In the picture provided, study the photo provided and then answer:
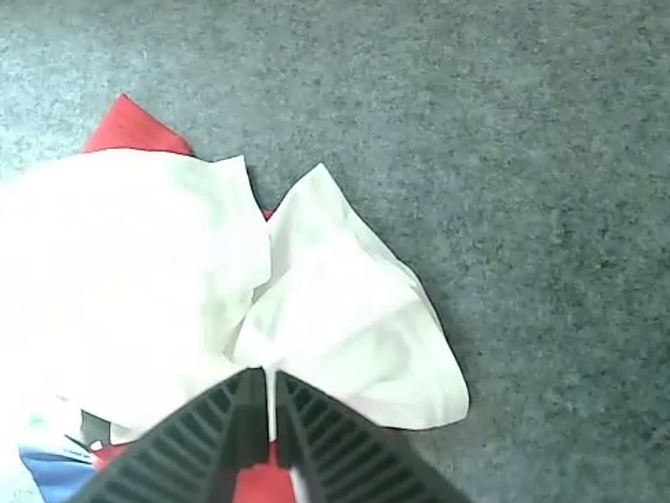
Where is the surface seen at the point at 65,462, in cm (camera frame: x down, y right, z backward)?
(10.8, -13.8, -30.8)

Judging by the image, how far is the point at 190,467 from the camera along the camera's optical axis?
0.097 meters

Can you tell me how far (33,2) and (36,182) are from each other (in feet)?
0.575

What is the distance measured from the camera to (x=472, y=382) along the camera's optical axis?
323 millimetres

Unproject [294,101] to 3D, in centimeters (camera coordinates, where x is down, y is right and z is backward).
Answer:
(-9.3, -2.5, -38.9)

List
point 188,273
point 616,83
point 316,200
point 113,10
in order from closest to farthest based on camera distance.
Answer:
point 188,273 → point 316,200 → point 616,83 → point 113,10

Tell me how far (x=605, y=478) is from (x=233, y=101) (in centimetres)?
29.6

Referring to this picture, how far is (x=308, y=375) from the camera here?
290 mm

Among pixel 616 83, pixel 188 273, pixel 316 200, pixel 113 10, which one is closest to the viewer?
pixel 188 273

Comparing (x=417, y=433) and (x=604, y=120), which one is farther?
(x=604, y=120)

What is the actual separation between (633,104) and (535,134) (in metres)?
0.055

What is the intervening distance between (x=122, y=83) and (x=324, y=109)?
13.8cm

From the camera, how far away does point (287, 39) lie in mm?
403

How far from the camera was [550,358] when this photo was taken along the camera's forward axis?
323mm

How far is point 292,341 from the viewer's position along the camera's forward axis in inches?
11.51

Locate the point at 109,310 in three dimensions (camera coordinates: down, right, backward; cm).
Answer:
(2.9, -11.1, -30.0)

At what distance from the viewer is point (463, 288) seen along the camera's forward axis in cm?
33.9

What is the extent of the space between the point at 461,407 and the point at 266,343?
0.100 meters

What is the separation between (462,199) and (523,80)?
8.1cm

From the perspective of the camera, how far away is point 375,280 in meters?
0.299

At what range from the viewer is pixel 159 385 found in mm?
278

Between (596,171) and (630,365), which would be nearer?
(630,365)

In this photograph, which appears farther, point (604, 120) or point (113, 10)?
point (113, 10)
